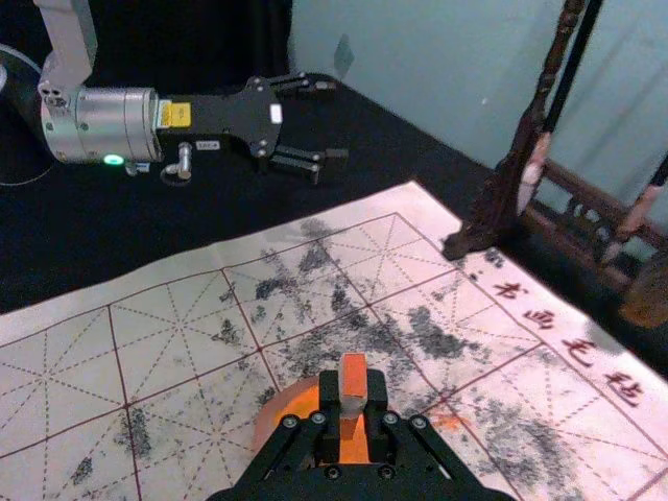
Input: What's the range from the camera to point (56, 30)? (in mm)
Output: Around 247 mm
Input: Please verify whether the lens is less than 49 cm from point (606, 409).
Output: Yes
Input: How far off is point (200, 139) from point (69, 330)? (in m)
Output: Around 0.186 m
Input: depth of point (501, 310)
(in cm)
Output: Around 34.4 cm
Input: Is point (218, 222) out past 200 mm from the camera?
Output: Yes
